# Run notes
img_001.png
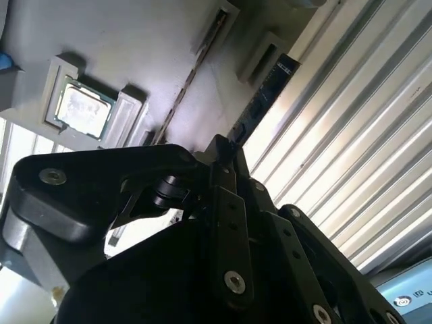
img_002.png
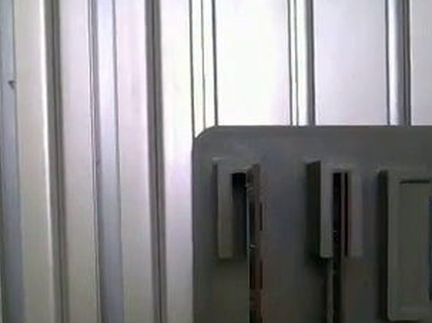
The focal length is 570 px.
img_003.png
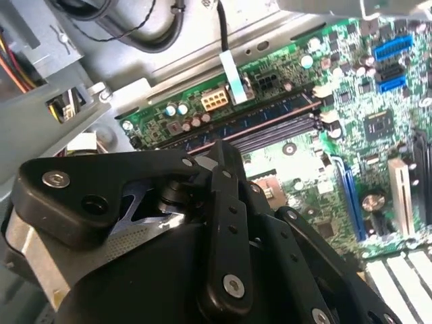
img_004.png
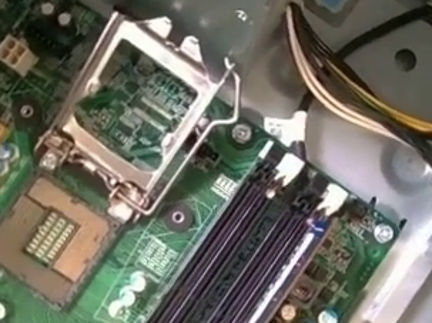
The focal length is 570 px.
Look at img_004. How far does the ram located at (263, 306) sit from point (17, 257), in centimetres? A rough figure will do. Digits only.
10
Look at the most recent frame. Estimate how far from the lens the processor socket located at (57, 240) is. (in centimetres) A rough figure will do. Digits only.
22
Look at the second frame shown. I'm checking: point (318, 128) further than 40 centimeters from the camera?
No.
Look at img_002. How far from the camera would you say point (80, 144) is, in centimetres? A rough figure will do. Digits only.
22
